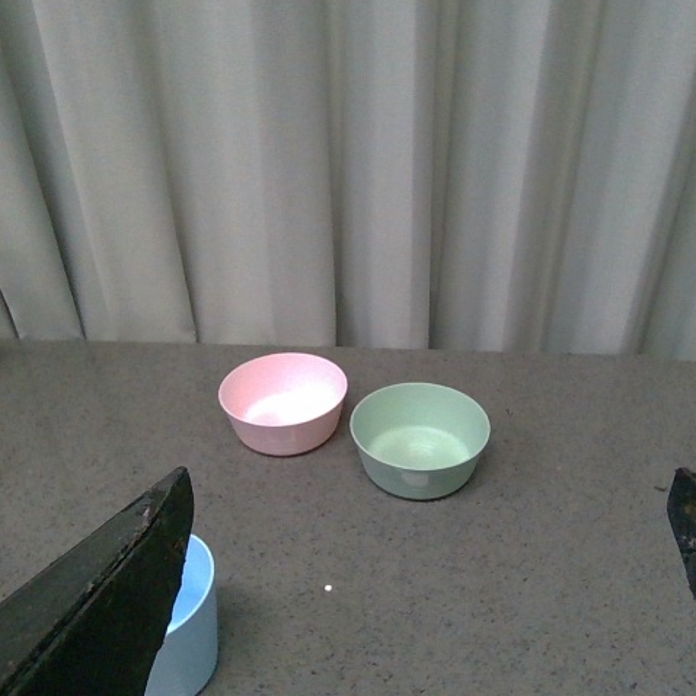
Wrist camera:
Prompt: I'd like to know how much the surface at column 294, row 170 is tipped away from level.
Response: about 89°

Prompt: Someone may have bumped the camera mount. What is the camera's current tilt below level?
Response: about 30°

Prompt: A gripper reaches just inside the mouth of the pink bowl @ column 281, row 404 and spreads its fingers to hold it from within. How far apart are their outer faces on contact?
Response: about 11 cm

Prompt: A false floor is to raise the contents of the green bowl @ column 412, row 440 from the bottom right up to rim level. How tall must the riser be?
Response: about 4 cm

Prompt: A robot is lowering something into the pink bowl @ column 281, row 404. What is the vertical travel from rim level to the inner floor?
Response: about 4 cm

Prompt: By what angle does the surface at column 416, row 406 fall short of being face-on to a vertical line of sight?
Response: about 67°

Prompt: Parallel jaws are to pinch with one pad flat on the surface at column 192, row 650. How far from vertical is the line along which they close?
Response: about 85°

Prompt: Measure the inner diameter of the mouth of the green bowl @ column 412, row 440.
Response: about 11 cm

